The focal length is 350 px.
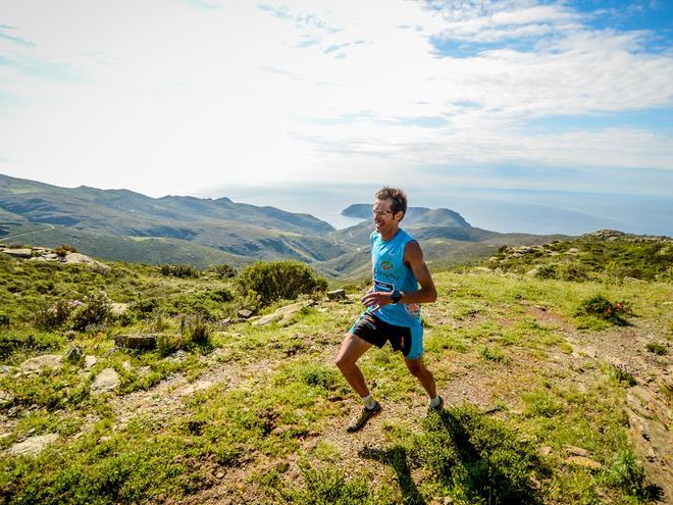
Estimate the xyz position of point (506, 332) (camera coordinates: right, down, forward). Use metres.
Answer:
(4.97, 2.32, 9.77)

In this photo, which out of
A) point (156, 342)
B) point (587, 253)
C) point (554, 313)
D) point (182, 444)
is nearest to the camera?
point (182, 444)

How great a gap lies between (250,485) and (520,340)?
7.65 meters

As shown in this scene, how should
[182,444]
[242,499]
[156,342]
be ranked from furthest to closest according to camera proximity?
[156,342] > [182,444] > [242,499]

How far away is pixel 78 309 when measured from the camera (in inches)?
493

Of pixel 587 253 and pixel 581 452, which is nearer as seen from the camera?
pixel 581 452

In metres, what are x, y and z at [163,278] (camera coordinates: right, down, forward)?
(-16.72, 2.54, 35.03)

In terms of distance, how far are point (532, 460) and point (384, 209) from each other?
4.24m

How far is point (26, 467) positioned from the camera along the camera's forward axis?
5.24 metres

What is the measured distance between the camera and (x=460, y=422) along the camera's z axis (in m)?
5.66

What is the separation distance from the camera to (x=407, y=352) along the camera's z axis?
5255 mm

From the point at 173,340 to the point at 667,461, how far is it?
9.94 m

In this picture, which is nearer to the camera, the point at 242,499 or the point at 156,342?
the point at 242,499

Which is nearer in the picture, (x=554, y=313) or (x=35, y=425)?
(x=35, y=425)

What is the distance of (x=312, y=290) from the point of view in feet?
62.0

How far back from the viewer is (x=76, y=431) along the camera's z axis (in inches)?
243

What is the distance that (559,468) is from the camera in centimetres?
466

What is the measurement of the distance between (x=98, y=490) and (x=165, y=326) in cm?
693

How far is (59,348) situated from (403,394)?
31.5 ft

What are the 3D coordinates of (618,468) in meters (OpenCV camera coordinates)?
(3.73, 2.86, 4.34)

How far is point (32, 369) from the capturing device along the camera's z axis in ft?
26.8

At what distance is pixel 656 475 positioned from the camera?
4201 millimetres

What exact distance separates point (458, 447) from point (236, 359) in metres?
5.71
